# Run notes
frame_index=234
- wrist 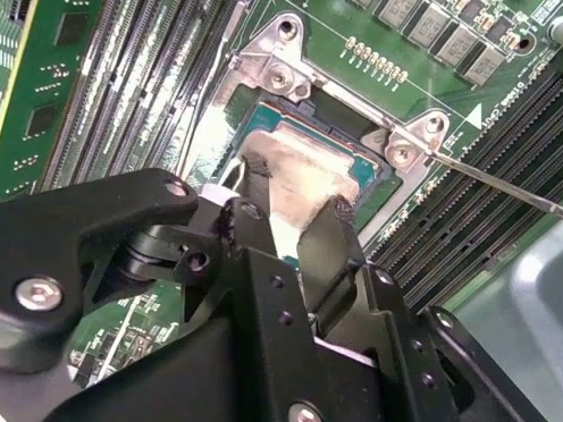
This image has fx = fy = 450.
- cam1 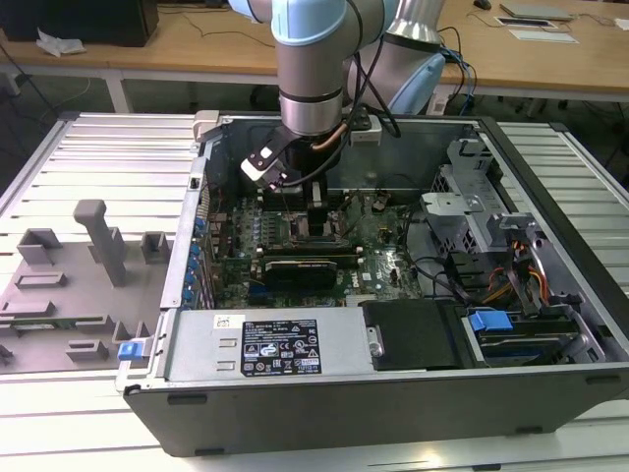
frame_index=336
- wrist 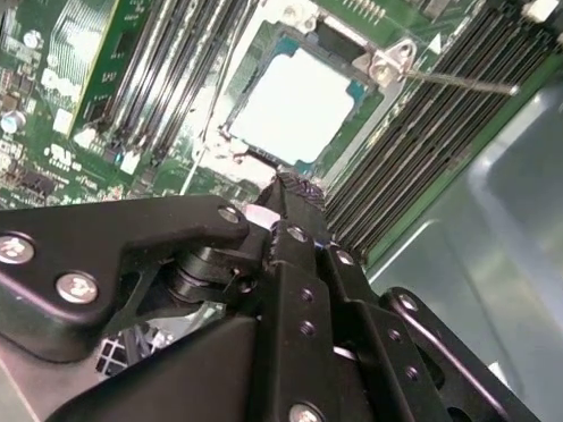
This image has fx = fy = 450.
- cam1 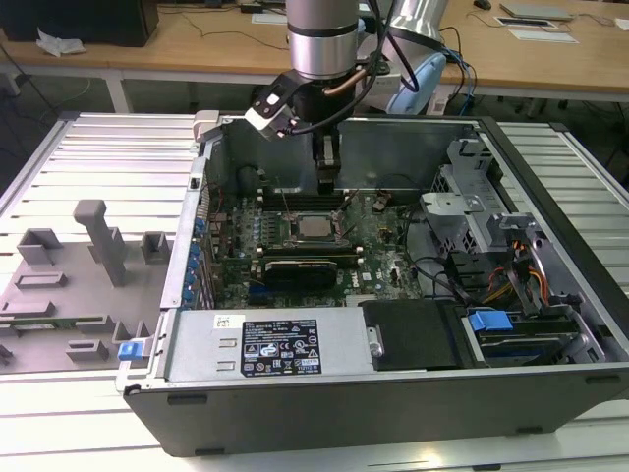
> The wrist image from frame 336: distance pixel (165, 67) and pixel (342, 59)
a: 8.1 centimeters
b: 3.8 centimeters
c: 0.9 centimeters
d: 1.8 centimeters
a: 8.1 centimeters
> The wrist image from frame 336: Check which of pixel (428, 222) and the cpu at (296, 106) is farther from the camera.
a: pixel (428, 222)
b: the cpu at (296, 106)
a: pixel (428, 222)
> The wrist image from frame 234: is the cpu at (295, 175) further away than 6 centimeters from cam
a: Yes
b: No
a: Yes
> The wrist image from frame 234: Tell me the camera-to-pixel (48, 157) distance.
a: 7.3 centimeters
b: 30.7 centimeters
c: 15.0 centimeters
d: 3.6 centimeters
c: 15.0 centimeters
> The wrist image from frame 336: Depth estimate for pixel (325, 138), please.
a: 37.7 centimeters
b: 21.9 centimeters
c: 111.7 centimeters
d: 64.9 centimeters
b: 21.9 centimeters
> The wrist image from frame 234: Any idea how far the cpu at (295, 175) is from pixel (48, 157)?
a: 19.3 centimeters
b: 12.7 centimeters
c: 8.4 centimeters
c: 8.4 centimeters
